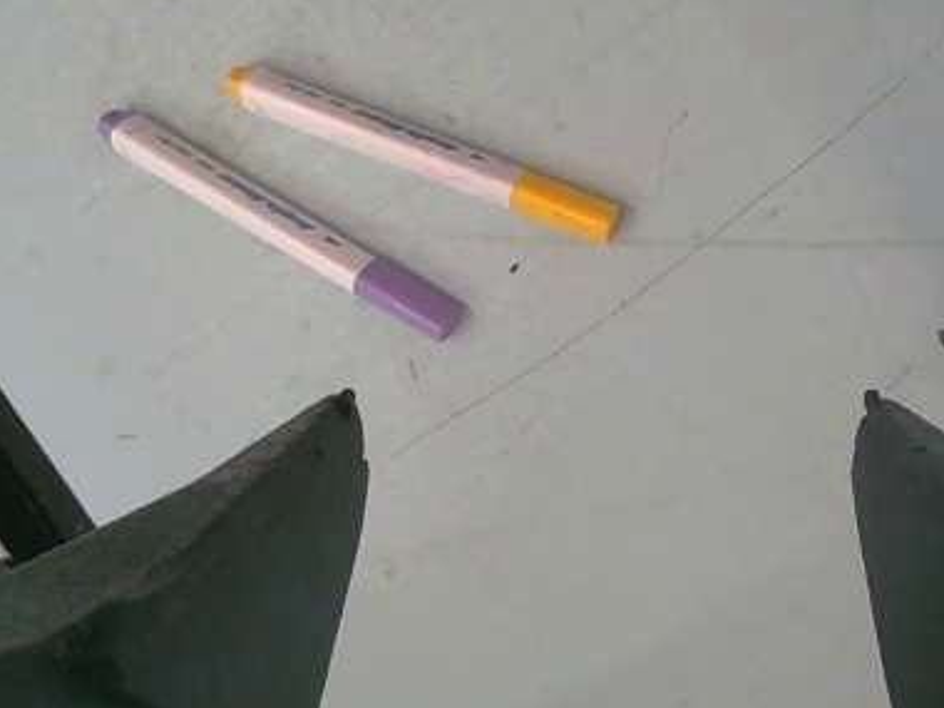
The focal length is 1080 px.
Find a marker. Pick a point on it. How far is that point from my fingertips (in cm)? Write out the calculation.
Where the fingertips would meet: at (606, 417), depth ≈ 14.9 cm
Marker: at (150, 147), depth ≈ 31.8 cm
Forward = object depth - fingertip depth = 31.8 - 14.9 = 16.9 cm
Right of the fingertips ≈ -13.8 cm
Down from the fingertips ≈ -6.1 cm
Distance = √(forward² + right² + down²) = √(16.9² + (-13.8)² + (-6.1)²) = 22.7 cm
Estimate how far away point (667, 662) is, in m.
0.328
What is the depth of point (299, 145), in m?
0.326
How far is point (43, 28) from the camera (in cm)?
33.0
